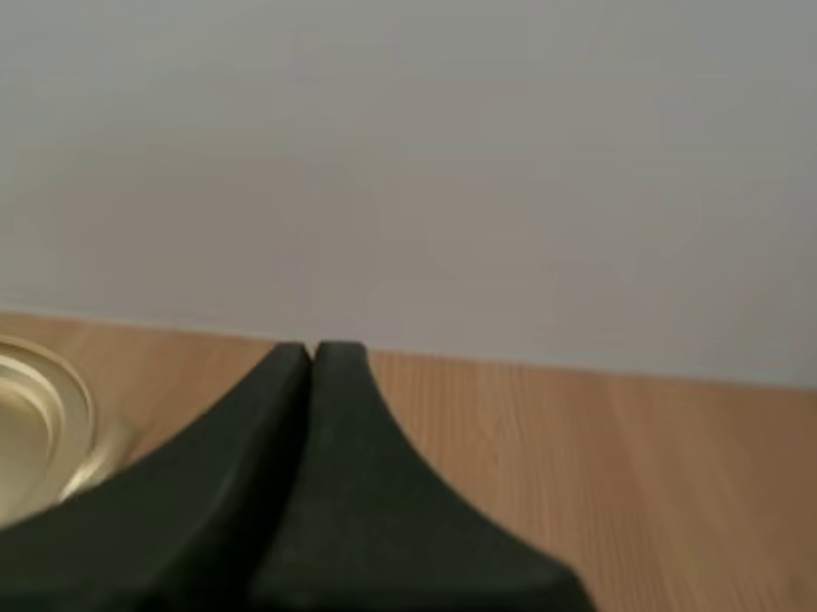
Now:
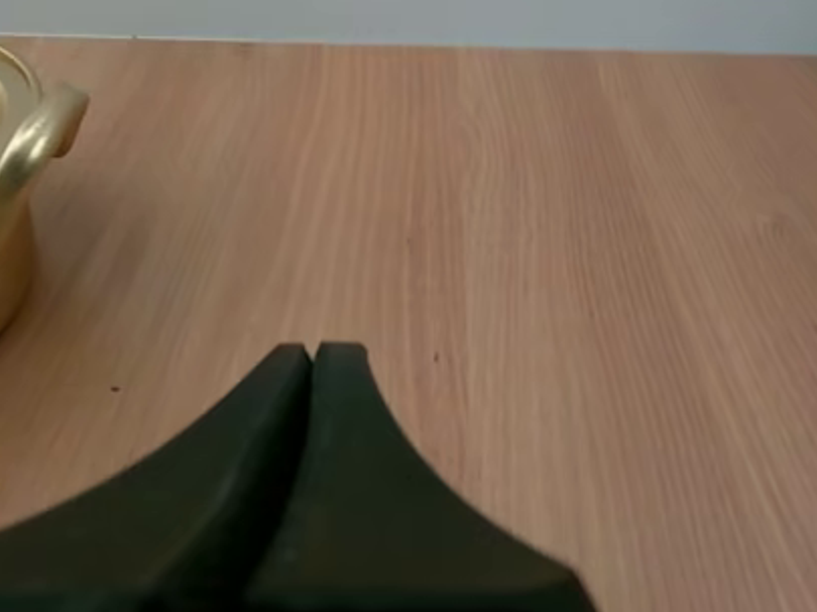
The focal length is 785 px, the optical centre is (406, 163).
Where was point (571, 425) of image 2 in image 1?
out of view
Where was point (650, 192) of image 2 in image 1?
[663, 539]
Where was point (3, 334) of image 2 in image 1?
out of view
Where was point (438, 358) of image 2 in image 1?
out of view
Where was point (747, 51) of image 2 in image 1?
[755, 381]
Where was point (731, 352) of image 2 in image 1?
out of view
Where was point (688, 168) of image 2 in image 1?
[701, 512]
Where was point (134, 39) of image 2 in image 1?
[173, 328]
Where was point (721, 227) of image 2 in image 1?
[735, 585]
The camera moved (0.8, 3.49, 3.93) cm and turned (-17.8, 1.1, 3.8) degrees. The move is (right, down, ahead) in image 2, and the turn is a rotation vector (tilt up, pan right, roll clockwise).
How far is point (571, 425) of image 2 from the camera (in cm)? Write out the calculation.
In image 1: out of view, so can't triangulate
Estimated depth ≈ 26.1 cm
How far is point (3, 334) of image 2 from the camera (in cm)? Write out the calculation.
In image 1: out of view, so can't triangulate
Estimated depth ≈ 29.0 cm
